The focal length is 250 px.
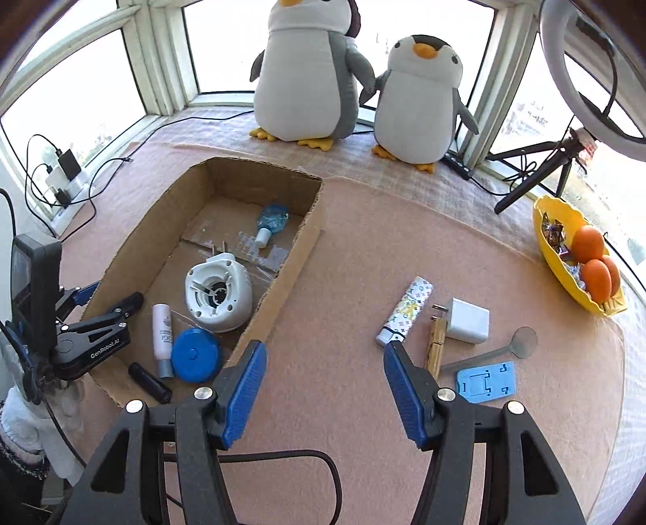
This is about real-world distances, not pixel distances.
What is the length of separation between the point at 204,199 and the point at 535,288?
0.46 meters

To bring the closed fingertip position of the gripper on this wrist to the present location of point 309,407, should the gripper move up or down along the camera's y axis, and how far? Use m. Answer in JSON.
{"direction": "down", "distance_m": 0.072}

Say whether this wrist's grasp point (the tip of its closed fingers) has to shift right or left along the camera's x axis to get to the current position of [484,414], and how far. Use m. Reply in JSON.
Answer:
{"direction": "right", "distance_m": 0.053}

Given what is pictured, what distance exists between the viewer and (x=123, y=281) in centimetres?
20.1

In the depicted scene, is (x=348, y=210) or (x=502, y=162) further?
(x=502, y=162)

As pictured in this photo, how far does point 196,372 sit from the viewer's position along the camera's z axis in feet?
0.59

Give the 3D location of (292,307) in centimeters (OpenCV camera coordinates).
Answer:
(-3.1, 2.6, 23.5)

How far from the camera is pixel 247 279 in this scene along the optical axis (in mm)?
197

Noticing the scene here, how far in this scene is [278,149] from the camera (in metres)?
0.36

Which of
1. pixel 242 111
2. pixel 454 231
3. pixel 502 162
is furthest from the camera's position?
pixel 242 111

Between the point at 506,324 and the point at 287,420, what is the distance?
0.837ft

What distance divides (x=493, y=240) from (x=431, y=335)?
0.607 ft

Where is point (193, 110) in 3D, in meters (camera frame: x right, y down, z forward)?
(-0.332, -0.433, 0.461)

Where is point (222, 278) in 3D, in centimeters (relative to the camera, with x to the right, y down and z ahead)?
(-8.2, -0.2, 19.0)

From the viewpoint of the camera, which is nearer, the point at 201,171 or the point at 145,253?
the point at 145,253

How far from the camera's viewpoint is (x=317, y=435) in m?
0.18

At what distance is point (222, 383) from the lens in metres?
0.08

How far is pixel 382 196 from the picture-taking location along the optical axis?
308mm

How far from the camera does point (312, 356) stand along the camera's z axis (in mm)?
215

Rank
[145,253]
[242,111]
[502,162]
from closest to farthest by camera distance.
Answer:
[145,253] → [502,162] → [242,111]

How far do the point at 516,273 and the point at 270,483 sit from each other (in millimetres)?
369

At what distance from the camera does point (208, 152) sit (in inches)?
14.02

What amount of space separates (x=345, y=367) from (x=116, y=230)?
1.247 ft

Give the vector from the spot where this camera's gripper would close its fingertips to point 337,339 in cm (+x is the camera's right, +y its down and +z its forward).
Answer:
(1.1, 1.7, 9.4)

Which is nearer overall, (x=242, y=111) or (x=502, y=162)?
(x=502, y=162)

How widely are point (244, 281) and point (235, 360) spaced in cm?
6.5

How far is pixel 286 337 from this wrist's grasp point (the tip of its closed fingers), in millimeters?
100
